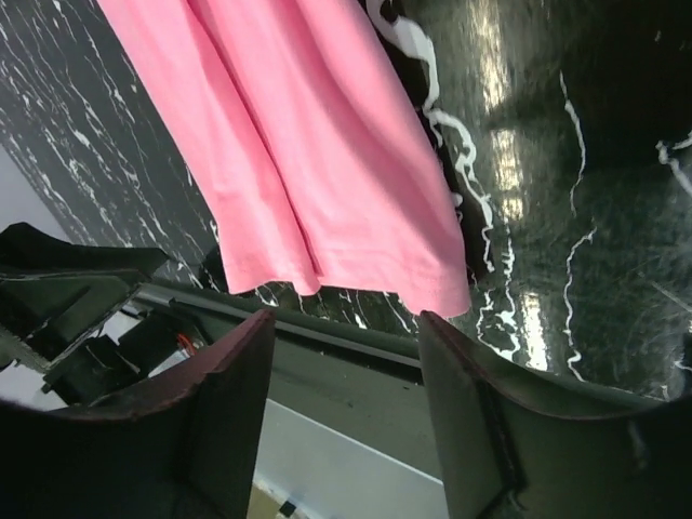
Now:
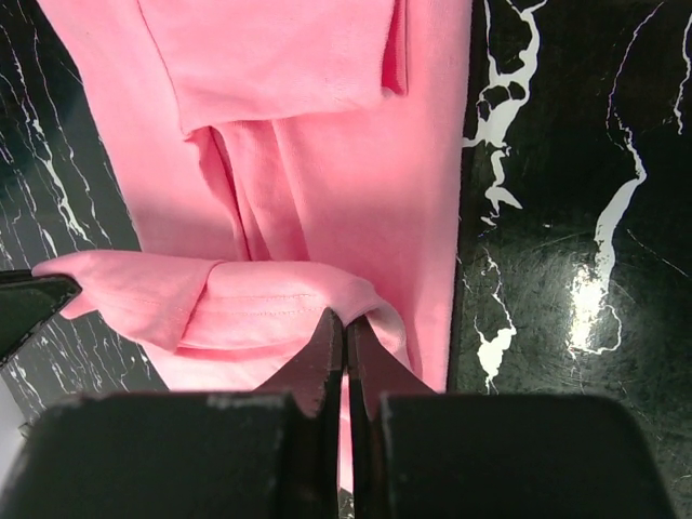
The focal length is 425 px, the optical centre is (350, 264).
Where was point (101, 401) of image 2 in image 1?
on the gripper
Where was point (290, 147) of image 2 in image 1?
out of view
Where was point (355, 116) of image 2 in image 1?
out of view
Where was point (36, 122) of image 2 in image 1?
out of view
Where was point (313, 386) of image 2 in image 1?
on the gripper
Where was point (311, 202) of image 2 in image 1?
out of view
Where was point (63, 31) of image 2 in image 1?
out of view
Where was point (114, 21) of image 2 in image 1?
out of view
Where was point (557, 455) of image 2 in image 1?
on the gripper
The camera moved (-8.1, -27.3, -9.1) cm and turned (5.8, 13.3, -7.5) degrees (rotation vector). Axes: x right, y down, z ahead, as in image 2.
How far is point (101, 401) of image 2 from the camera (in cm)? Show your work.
Match in image 1: it moves with the camera, so can't triangulate
Estimated depth ≈ 3.4 cm
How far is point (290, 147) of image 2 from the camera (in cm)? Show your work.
Match in image 1: out of view, so can't triangulate
Estimated depth ≈ 17.8 cm
